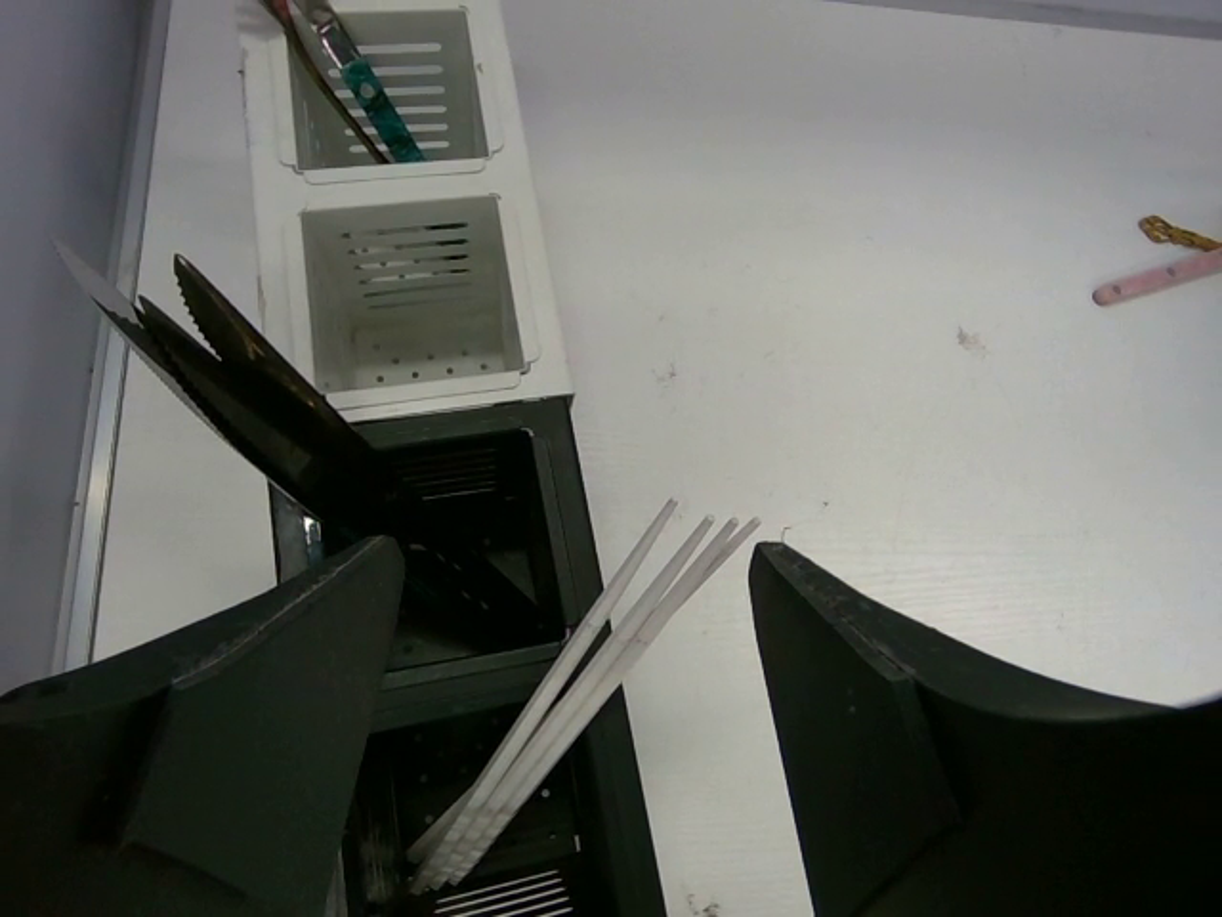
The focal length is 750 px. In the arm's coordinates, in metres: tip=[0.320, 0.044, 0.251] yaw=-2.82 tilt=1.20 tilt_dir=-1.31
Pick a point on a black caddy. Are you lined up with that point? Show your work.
Black caddy: pixel (573, 556)
Going straight down, the gripper lands at: (521, 639)
Gap right in the picture ≈ 0.012 m
Gap up in the picture ≈ 0.021 m
Picture right, in the arm's axes = (cos(yaw), sin(yaw)) = (cos(-2.82), sin(-2.82)) = (-0.949, -0.316)
Picture up, in the arm's axes = (-sin(yaw), cos(yaw)) = (0.316, -0.949)
Move = gap right × picture right + gap up × picture up = 0.012 × (-0.949, -0.316) + 0.021 × (0.316, -0.949) = (-0.005, -0.024) m
Goal = tip + move = (0.320, 0.044) + (-0.005, -0.024) = (0.315, 0.020) m
Distance to move = √((-0.005)² + (-0.024)²) = 0.025 m
Lined up (within 0.02 m)? 0.025 ≥ 0.02, so no
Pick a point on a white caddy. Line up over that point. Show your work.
White caddy: pixel (392, 186)
Going straight down, the gripper lands at: (521, 639)
Gap right in the picture ≈ -0.062 m
Gap up in the picture ≈ 0.160 m
Picture right, in the arm's axes = (cos(yaw), sin(yaw)) = (cos(-2.82), sin(-2.82)) = (-0.949, -0.316)
Picture up, in the arm's axes = (-sin(yaw), cos(yaw)) = (0.316, -0.949)
Move = gap right × picture right + gap up × picture up = -0.062 × (-0.949, -0.316) + 0.160 × (0.316, -0.949) = (0.109, -0.132) m
Goal = tip + move = (0.320, 0.044) + (0.109, -0.132) = (0.429, -0.088) m
Distance to move = √(0.109² + (-0.132)²) = 0.171 m
Lined up before the move (within 0.02 m)? 0.171 ≥ 0.02, so no
